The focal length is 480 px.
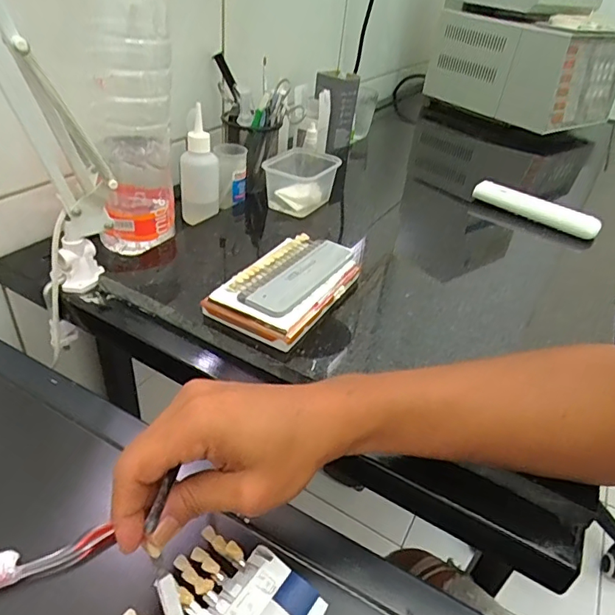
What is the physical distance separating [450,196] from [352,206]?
1.038 ft

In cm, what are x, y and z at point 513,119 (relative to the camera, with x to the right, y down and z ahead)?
(59.5, -54.2, 139.4)

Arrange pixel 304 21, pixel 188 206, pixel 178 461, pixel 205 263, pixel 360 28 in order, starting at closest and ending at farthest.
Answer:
1. pixel 178 461
2. pixel 188 206
3. pixel 205 263
4. pixel 360 28
5. pixel 304 21

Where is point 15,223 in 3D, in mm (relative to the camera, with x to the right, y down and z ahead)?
(-335, -96, 554)

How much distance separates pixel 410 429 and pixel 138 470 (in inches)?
6.42

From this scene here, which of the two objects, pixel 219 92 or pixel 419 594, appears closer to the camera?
pixel 419 594

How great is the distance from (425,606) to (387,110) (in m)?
1.282

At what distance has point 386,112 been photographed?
1362mm

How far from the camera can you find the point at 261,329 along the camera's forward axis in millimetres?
425

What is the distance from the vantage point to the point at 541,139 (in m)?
1.179

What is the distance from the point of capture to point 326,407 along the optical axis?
0.293m

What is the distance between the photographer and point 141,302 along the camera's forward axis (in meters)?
0.477

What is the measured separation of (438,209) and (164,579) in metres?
1.344

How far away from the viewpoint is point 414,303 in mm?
503

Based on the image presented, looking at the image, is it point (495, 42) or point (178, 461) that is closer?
point (178, 461)

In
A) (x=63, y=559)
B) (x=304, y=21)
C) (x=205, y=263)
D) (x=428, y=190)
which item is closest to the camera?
(x=63, y=559)

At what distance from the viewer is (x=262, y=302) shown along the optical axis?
16.99 inches

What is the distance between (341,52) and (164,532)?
1096 millimetres

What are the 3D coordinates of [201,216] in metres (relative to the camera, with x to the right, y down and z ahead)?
(-0.138, -0.119, 0.629)

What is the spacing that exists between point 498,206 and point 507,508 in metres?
0.507

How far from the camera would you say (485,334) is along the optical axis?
0.475 metres

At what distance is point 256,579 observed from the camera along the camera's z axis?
31.8 cm
